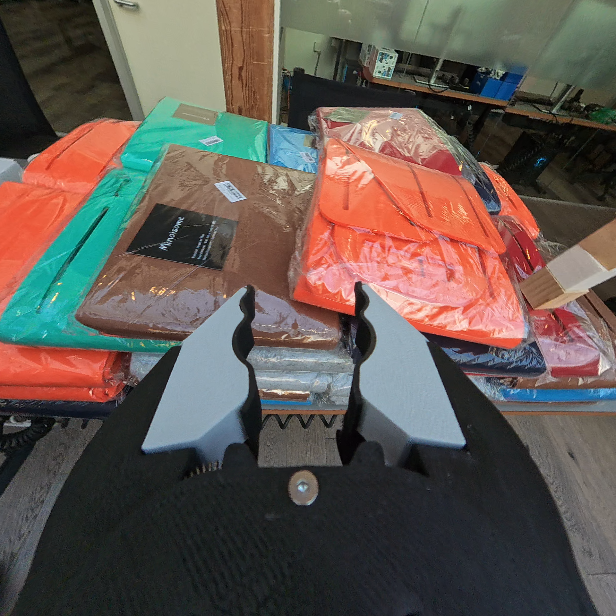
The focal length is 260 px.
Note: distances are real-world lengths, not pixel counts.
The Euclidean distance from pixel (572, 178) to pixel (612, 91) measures 4.9 ft.
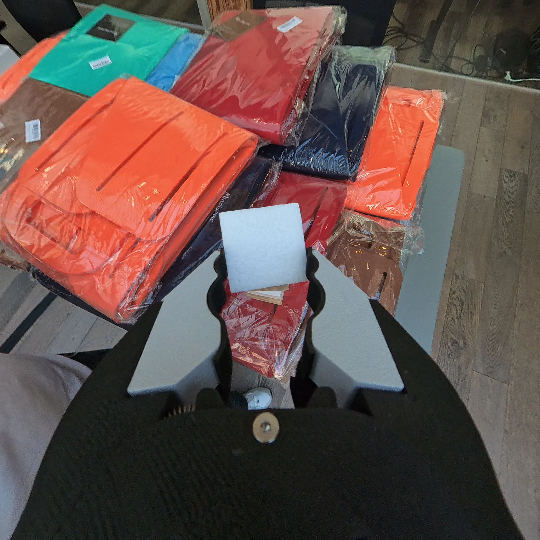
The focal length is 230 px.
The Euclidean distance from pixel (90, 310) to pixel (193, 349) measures 1.2 ft.
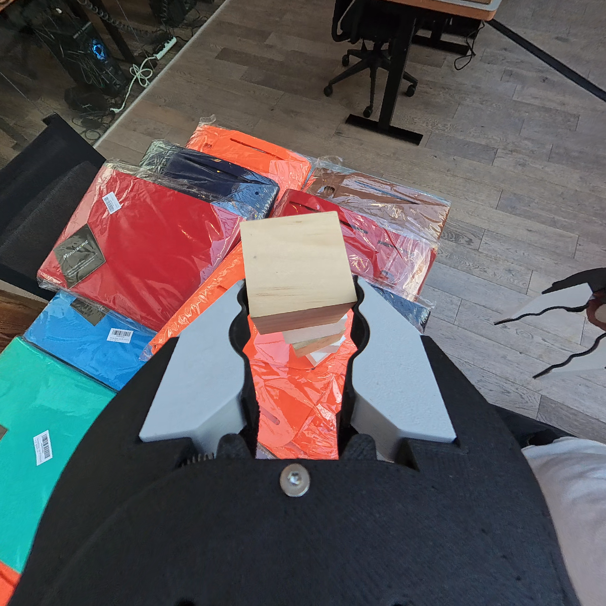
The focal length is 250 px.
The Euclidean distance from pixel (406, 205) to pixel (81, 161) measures 3.0 ft.
